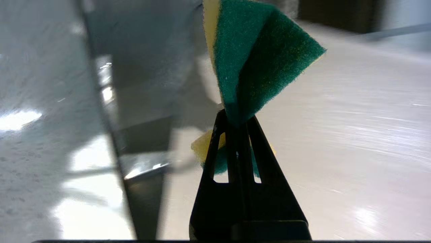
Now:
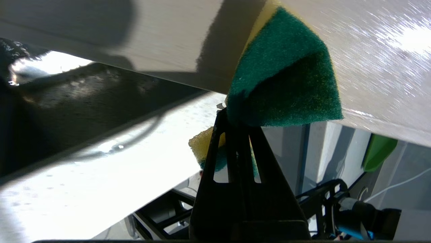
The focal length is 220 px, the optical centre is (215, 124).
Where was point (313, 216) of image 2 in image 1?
out of view
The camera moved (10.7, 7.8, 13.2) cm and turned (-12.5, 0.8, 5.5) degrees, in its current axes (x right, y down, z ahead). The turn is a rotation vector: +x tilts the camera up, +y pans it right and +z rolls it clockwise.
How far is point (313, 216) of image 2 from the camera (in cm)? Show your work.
In image 1: out of view, so can't triangulate
Depth by eye ≈ 52.2 cm
